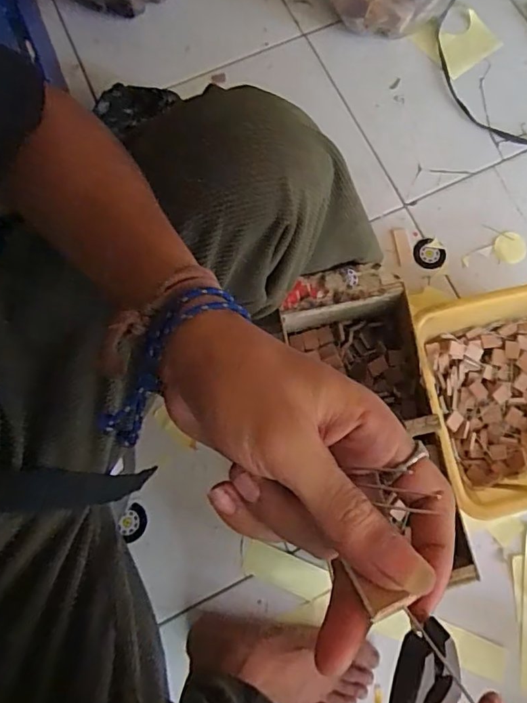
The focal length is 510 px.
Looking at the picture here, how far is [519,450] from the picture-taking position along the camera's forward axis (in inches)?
26.93

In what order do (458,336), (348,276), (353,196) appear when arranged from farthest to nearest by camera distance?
1. (458,336)
2. (348,276)
3. (353,196)

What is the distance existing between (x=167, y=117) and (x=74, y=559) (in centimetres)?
37.0

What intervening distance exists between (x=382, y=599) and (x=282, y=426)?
0.224 feet

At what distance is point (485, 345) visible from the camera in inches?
28.26

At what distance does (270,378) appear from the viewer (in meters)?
0.210

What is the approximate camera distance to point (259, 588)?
74.8 centimetres

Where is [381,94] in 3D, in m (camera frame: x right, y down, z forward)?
(0.213, -0.463, 0.856)

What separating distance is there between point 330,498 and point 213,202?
0.711 ft

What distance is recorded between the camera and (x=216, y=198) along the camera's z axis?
0.334 metres

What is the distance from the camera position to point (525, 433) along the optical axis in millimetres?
699

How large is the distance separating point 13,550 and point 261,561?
1.230 ft

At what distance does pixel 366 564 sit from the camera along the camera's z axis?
0.611 feet

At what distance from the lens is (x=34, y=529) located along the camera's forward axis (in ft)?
1.563

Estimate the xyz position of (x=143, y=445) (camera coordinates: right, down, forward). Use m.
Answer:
(-0.166, 0.131, 0.798)

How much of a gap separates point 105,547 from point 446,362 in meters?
0.482

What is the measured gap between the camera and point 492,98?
32.49 inches

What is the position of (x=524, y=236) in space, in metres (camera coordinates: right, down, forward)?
(0.430, -0.190, 0.779)

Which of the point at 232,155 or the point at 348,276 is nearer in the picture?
the point at 232,155

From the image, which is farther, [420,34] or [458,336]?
[420,34]

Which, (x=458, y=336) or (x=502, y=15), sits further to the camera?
(x=502, y=15)

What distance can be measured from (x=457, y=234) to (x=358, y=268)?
270mm

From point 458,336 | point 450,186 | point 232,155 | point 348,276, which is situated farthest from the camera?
point 450,186
